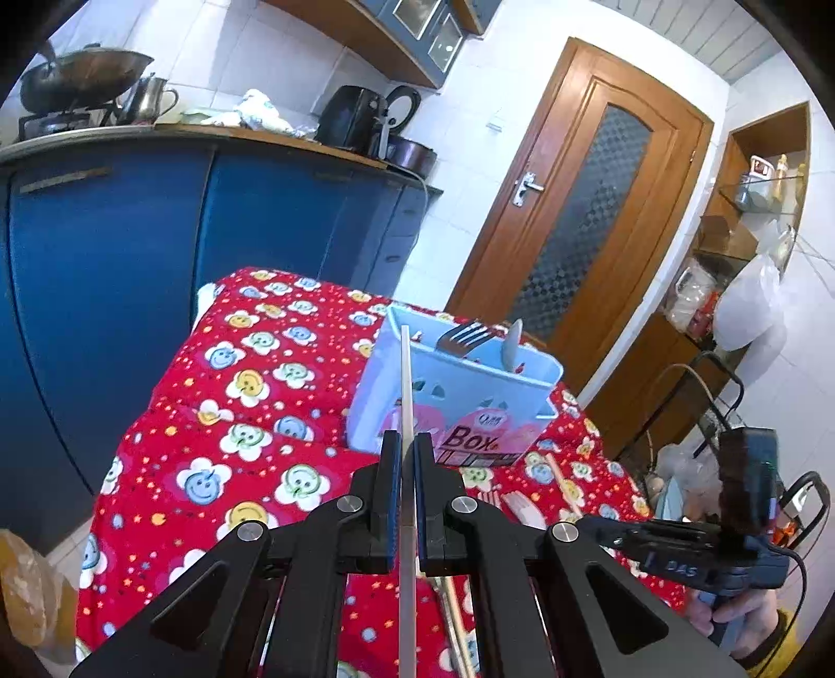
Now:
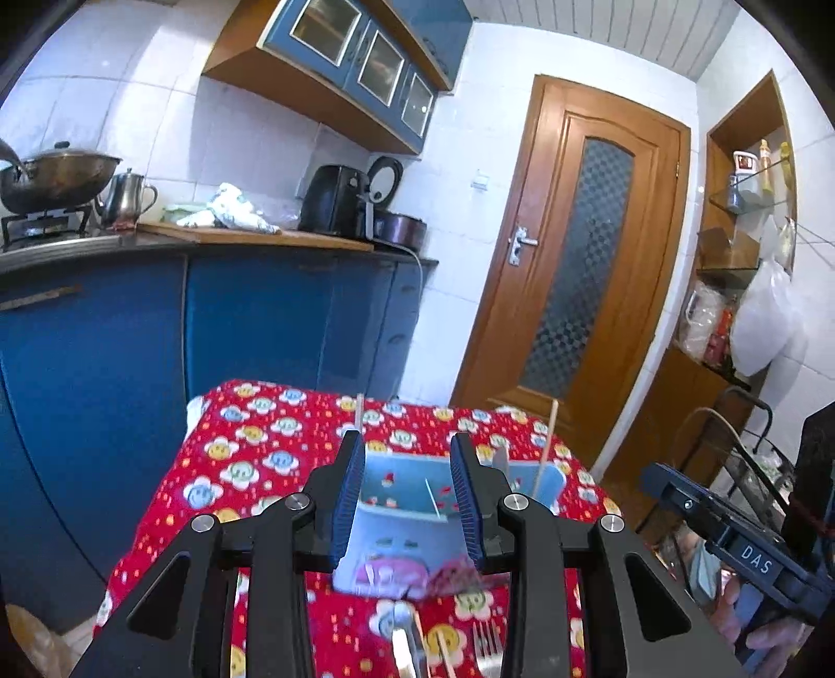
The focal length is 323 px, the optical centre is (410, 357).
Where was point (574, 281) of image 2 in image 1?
[573, 232]
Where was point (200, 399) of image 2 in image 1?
[211, 285]
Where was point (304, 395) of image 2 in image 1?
[318, 284]
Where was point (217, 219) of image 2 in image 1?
[243, 121]
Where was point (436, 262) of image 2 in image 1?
[440, 192]
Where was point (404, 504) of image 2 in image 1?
hidden
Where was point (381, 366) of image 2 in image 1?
[375, 283]
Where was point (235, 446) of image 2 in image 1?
[256, 318]
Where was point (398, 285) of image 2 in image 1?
[402, 207]
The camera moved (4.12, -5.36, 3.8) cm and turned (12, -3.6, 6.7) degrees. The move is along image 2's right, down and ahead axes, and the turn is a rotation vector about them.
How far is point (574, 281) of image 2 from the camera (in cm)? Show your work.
In image 1: (573, 232)
Lens distortion: too large to triangulate
Depth by eye ≈ 130.1 cm
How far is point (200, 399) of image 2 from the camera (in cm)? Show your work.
In image 1: (211, 285)
Lens distortion: too large to triangulate
Depth by eye ≈ 44.6 cm
